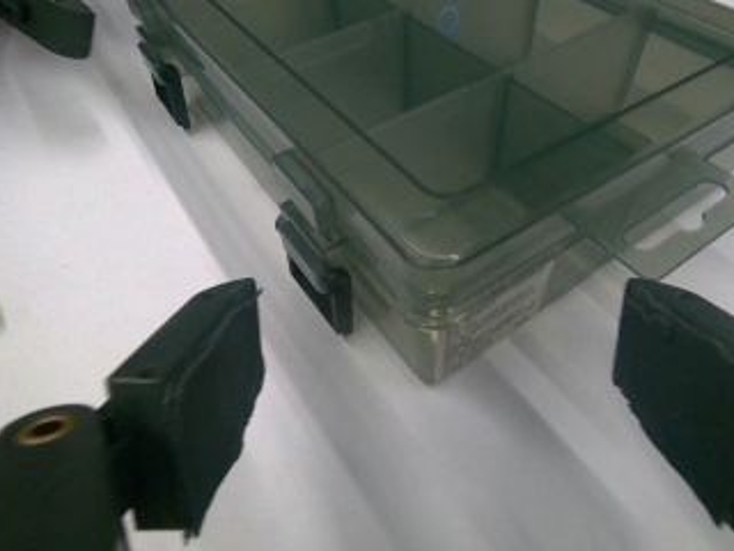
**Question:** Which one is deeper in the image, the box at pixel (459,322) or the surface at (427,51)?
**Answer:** the surface at (427,51)

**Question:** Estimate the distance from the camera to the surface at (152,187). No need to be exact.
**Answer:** 181 mm

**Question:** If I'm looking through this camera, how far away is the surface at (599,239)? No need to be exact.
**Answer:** 107 mm

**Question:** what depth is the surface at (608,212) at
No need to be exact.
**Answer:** 104 mm

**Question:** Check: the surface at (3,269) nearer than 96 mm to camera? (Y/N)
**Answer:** N

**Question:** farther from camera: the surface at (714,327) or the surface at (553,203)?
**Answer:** the surface at (553,203)

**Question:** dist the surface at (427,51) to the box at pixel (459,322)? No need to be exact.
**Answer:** 100 mm

